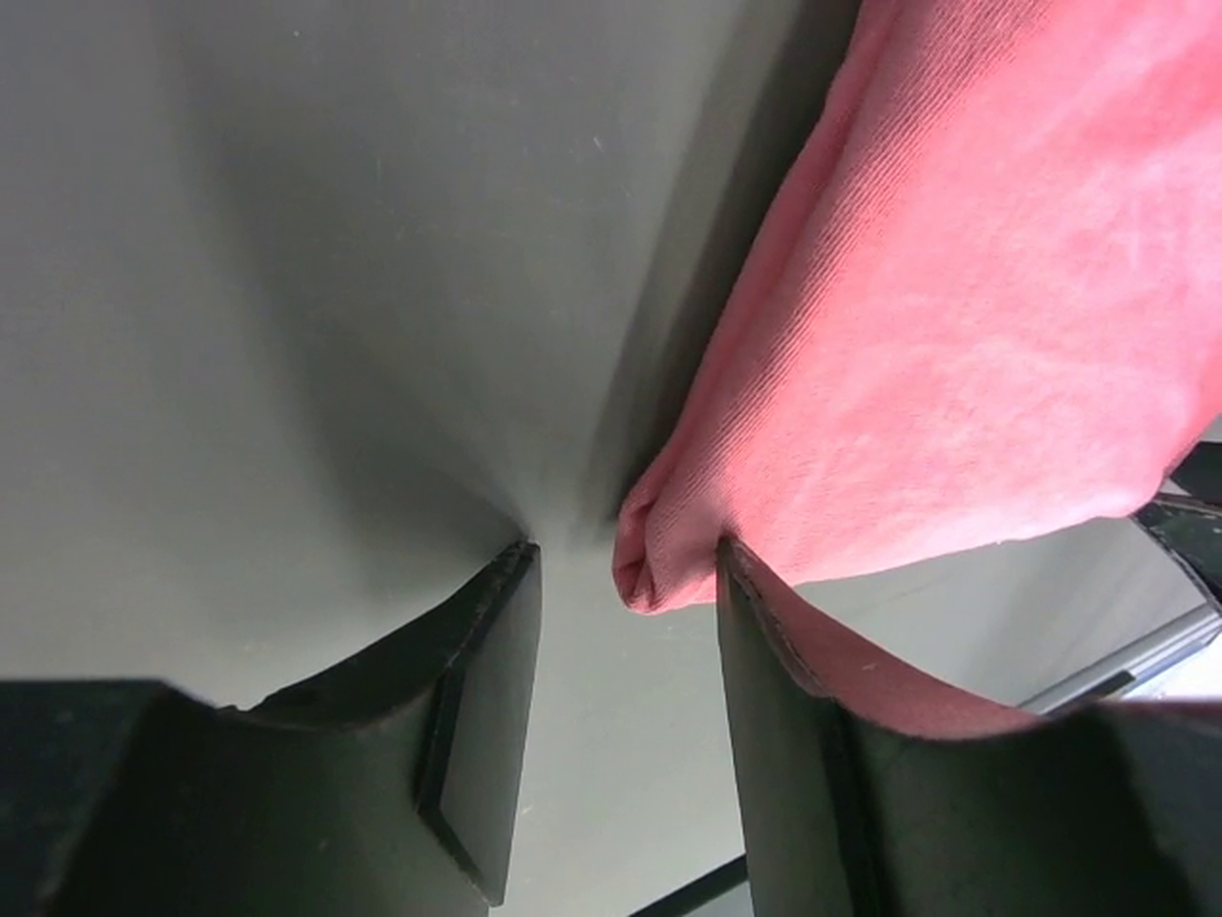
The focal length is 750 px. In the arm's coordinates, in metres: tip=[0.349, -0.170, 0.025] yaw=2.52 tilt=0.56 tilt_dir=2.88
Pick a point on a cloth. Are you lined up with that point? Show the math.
Cloth: pixel (965, 354)
Spot straight below the gripper: (621, 550)
Error right in the picture: about 0.075 m
Error up in the picture: about 0.027 m
Picture right, in the arm's axes = (cos(yaw), sin(yaw)) = (cos(2.52), sin(2.52)) = (-0.813, 0.582)
Picture up, in the arm's axes = (-sin(yaw), cos(yaw)) = (-0.582, -0.813)
Move = error right * picture right + error up * picture up = 0.075 * (-0.813, 0.582) + 0.027 * (-0.582, -0.813) = (-0.077, 0.022) m
New position = tip + move = (0.349, -0.170) + (-0.077, 0.022) = (0.272, -0.148) m
Distance to move = sqrt((-0.077)^2 + 0.022^2) = 0.080 m
Lined up (within 0.02 m)? 0.080 >= 0.02, so no
